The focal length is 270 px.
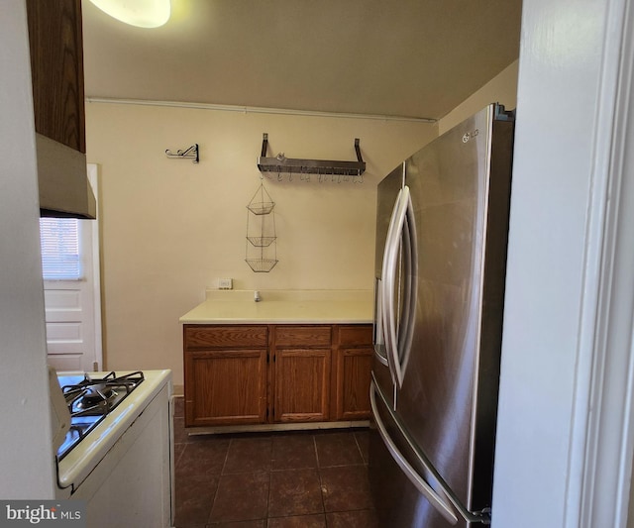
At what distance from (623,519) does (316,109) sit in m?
2.74

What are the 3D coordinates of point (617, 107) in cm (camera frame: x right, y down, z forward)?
(43, -22, 39)

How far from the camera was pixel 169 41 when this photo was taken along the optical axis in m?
1.64

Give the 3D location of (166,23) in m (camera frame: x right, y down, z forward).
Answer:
(-0.84, -1.34, 1.50)

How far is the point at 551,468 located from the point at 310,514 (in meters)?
1.34

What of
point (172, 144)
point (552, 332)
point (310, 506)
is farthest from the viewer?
point (172, 144)

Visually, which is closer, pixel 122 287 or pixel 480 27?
pixel 480 27

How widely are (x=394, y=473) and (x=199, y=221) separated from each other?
7.50 ft

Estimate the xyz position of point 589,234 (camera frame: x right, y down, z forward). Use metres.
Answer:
(0.42, -0.05, 0.42)

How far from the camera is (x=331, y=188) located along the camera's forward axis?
253 centimetres

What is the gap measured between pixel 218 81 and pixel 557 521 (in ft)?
8.77

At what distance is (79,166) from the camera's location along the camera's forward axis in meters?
0.53

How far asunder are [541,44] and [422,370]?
2.81 feet

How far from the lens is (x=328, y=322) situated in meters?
1.91

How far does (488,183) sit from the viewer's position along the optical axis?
65 cm

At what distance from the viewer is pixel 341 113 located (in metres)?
2.49

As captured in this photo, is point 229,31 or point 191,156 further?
point 191,156

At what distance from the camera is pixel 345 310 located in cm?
218

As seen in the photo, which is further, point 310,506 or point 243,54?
point 243,54

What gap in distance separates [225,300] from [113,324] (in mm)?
998

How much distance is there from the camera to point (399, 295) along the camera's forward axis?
3.44 feet

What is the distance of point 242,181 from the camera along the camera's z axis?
8.04 feet

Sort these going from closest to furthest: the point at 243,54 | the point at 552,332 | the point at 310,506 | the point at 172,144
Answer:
1. the point at 552,332
2. the point at 310,506
3. the point at 243,54
4. the point at 172,144
